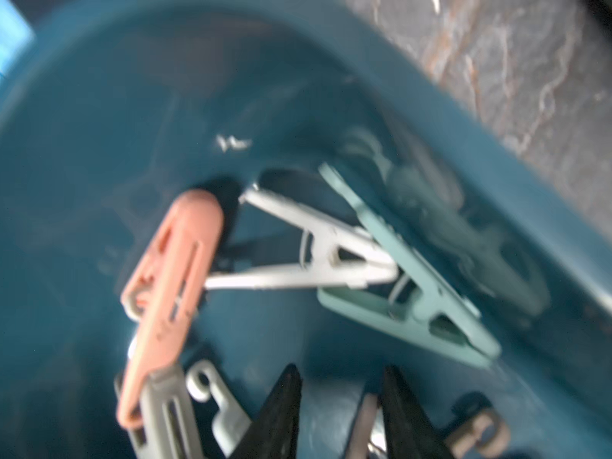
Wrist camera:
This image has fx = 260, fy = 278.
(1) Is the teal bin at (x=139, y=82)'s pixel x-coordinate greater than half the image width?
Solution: no
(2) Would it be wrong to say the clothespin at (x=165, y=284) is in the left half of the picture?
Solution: no
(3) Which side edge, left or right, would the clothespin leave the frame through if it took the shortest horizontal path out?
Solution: left
